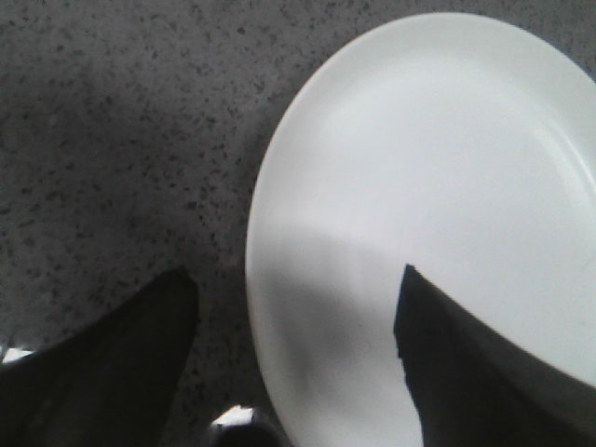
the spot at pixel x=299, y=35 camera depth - 0.178 metres
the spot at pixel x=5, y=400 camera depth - 0.064 metres
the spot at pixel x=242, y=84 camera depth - 0.167 metres
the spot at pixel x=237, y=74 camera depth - 0.167 metres
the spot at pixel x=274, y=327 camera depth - 0.144 metres
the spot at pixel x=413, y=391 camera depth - 0.108 metres
